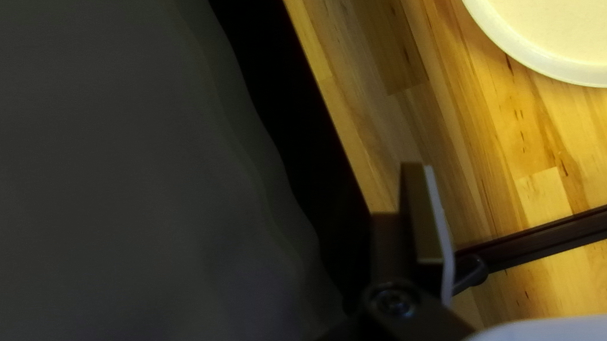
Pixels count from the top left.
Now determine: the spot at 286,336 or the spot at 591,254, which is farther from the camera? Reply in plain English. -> Of the spot at 286,336 and the spot at 591,254, the one farther from the camera is the spot at 286,336.
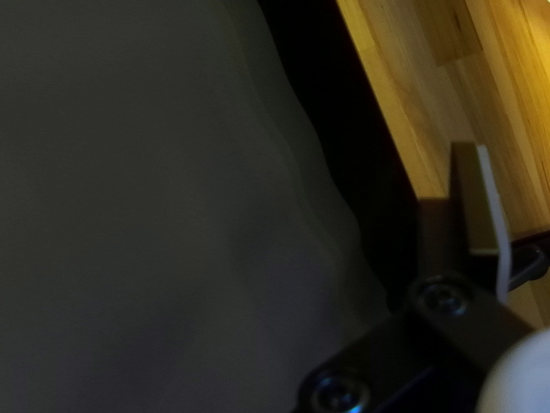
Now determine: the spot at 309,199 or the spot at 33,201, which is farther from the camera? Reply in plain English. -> Of the spot at 309,199 and the spot at 33,201, the one farther from the camera is the spot at 309,199.
